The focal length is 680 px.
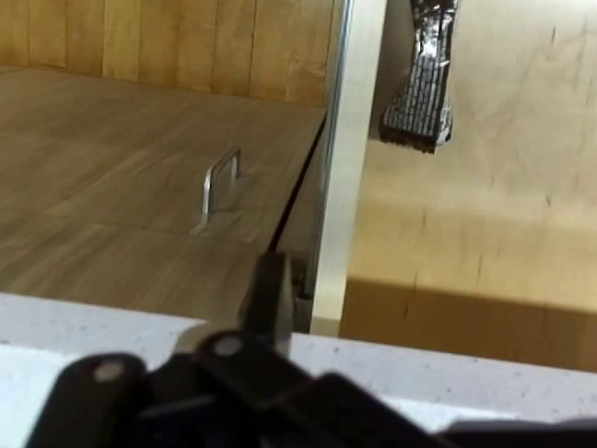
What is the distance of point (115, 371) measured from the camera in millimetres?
110

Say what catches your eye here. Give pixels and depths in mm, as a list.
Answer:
- wrapped bar [434, 5]: 310 mm
- drawer [579, 135]: 343 mm

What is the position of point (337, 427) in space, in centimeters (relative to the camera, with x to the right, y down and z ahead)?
(0.5, 2.6, 8.8)

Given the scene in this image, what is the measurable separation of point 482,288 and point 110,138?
1.422 feet

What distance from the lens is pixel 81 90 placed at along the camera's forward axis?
35.84 inches

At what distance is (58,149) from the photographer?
0.615 meters

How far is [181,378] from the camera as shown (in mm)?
117

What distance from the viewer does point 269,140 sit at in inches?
28.97

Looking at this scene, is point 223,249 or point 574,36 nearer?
point 574,36

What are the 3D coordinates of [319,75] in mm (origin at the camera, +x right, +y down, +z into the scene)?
(33, -231, 1041)

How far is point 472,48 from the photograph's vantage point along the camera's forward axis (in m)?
0.339

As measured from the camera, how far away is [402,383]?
23.1 centimetres

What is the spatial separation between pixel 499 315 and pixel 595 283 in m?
0.055

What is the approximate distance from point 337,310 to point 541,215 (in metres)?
0.137

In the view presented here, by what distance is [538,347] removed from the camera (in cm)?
37.3

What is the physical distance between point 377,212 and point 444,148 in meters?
0.049

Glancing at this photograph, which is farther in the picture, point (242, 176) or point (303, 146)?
point (303, 146)

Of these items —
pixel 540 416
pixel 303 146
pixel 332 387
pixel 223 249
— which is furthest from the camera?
pixel 303 146
